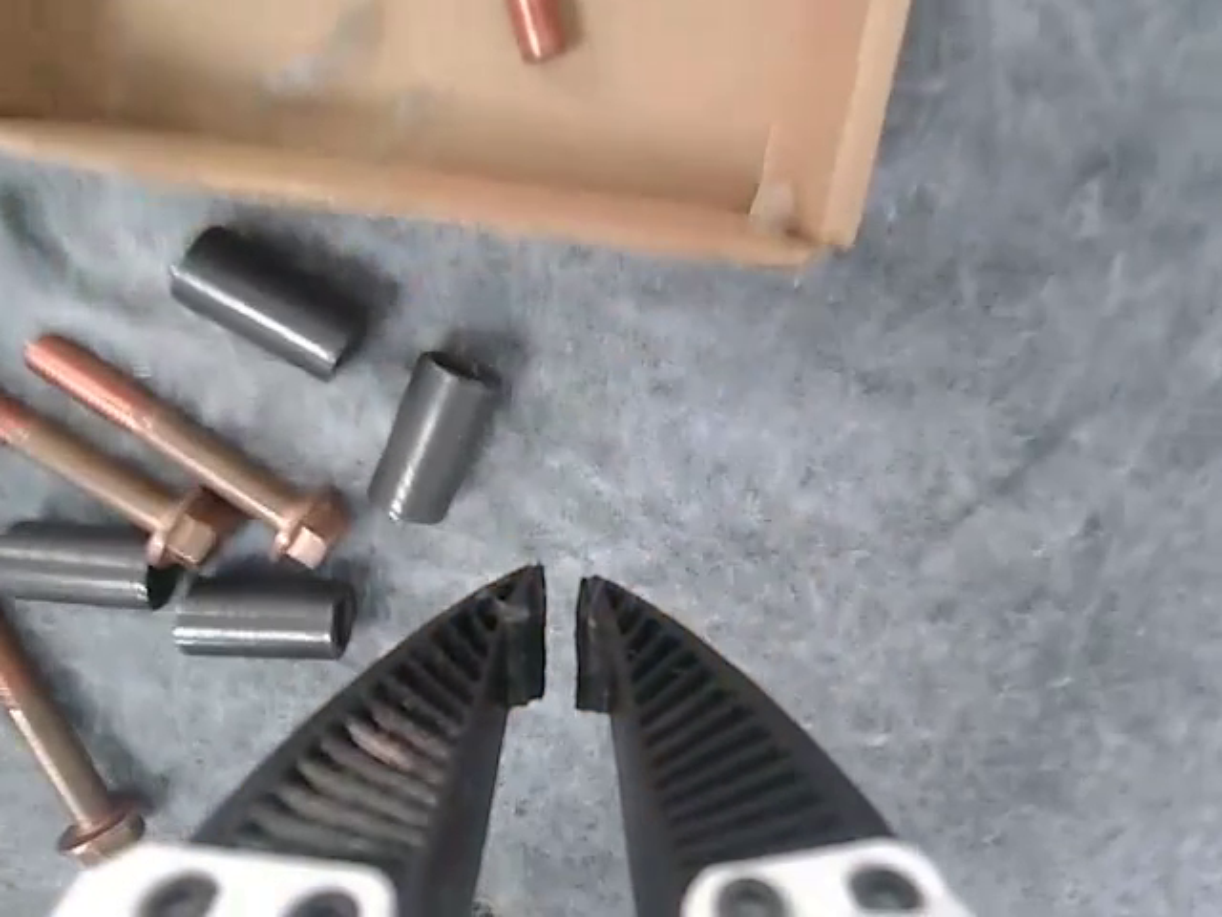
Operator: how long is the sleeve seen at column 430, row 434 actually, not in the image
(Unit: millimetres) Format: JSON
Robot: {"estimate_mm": 36}
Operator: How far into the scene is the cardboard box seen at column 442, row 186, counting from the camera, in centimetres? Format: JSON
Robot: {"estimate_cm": 15.8}
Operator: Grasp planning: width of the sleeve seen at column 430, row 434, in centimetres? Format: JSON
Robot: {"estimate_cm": 1.9}
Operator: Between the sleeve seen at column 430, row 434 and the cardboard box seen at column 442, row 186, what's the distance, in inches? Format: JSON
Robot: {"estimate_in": 1.9}
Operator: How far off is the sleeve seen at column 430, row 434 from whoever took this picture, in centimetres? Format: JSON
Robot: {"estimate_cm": 17.4}
